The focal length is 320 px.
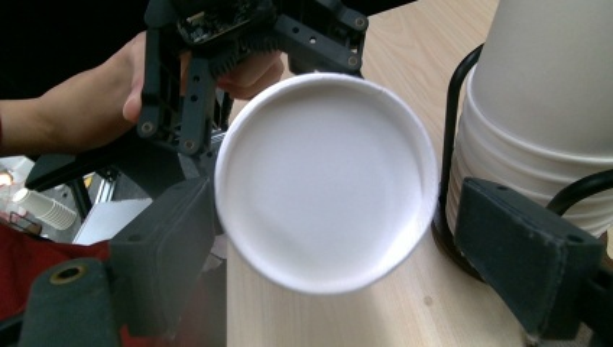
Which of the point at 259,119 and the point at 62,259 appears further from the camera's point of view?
the point at 62,259

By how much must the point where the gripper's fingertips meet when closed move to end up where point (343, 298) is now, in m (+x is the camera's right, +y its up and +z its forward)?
(0.019, -0.087, 0.121)

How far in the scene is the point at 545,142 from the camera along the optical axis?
12.6cm

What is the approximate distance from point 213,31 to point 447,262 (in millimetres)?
216

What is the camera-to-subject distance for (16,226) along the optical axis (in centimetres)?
133.4

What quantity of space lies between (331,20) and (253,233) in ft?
0.401

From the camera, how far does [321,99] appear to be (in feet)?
0.292

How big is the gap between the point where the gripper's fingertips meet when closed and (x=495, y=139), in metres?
0.088

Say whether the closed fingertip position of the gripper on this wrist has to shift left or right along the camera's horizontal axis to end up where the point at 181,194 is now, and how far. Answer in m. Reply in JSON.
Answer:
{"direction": "left", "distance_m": 0.042}

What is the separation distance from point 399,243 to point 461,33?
15.43 inches

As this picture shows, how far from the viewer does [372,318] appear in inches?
8.68

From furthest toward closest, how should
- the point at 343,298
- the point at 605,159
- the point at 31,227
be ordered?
the point at 31,227, the point at 343,298, the point at 605,159

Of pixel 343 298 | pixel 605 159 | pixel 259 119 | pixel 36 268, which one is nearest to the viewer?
pixel 259 119

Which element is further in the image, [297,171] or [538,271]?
[297,171]

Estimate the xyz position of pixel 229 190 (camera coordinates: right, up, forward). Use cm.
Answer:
(-2.2, -0.5, 9.2)

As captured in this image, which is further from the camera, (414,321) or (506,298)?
(414,321)

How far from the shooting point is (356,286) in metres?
0.089

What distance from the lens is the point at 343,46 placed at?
0.521 ft

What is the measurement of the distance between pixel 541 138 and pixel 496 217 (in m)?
0.072

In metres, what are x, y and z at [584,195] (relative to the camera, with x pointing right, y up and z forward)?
(0.106, -0.009, 0.119)

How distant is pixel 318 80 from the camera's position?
0.086m

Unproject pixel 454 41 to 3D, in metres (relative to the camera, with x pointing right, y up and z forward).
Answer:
(0.183, 0.162, 0.383)

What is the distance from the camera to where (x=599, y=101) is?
0.108 meters

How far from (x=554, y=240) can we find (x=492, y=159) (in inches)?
4.00

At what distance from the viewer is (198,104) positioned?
152 mm

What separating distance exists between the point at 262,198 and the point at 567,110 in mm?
115

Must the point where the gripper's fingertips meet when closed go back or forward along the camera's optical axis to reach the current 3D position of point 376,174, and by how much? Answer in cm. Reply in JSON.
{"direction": "back", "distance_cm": 1.8}
